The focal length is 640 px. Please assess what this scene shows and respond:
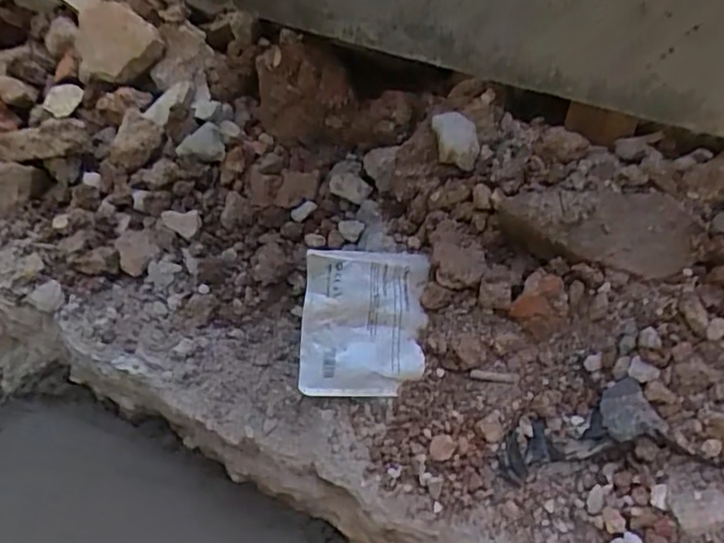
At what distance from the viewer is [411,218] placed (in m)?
0.511

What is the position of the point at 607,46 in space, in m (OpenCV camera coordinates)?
(0.168, -0.155, 0.441)

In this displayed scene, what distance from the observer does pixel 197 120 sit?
0.619 metres

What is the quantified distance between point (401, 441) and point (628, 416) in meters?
0.158

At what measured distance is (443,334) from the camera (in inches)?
19.14

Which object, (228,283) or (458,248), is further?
(228,283)

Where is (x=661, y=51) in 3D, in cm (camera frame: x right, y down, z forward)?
(19.8, -14.5, 42.6)

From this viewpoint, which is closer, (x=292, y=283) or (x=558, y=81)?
(x=558, y=81)

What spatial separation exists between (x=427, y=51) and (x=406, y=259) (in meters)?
0.160

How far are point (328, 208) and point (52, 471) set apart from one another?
322 mm

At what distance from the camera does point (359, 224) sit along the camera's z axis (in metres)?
0.554

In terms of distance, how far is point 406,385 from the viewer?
484 mm

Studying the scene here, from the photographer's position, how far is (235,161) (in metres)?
0.593

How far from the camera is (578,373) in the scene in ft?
1.485

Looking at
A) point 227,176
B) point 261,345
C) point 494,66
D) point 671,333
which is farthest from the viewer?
point 227,176

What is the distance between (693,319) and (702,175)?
107mm

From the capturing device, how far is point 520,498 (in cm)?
44.4

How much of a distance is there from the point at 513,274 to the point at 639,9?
0.636ft

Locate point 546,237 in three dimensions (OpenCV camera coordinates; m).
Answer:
(0.133, -0.025, 0.463)

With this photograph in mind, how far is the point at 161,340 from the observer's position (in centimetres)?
54.4

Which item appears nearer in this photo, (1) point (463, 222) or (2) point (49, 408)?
(1) point (463, 222)

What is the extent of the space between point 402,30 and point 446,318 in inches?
8.64

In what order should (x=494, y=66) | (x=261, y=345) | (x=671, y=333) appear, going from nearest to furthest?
(x=671, y=333) < (x=494, y=66) < (x=261, y=345)
